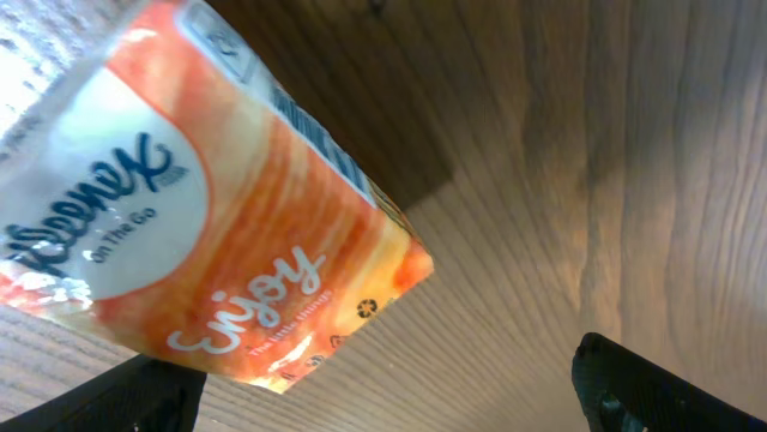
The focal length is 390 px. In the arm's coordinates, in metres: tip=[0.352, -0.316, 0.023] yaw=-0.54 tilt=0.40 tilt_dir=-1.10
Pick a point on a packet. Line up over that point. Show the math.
Packet: at (209, 244)
Going straight down, the gripper lands at: (349, 269)
Offset right in the picture ≈ -0.029 m
Offset up in the picture ≈ 0.044 m
Picture right, in the arm's axes = (cos(yaw), sin(yaw)) = (cos(-0.54), sin(-0.54)) = (0.858, -0.514)
Picture up, in the arm's axes = (-sin(yaw), cos(yaw)) = (0.514, 0.858)
Move = offset right * picture right + offset up * picture up = -0.029 * (0.858, -0.514) + 0.044 * (0.514, 0.858) = (-0.002, 0.053) m
Goal = tip + move = (0.352, -0.316) + (-0.002, 0.053) = (0.350, -0.263) m
Distance to move = sqrt((-0.002)^2 + 0.053^2) = 0.053 m
Already lined up (within 0.02 m)? 0.053 >= 0.02, so no
